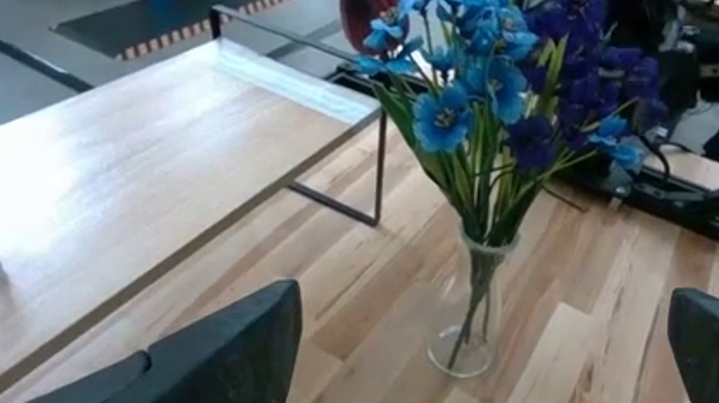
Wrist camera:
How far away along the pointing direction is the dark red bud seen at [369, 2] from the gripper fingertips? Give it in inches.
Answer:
8.5 in in the pointing direction.
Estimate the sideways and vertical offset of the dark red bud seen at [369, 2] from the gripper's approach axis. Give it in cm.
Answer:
The gripper should go 4.8 cm to the left and 6.1 cm up.
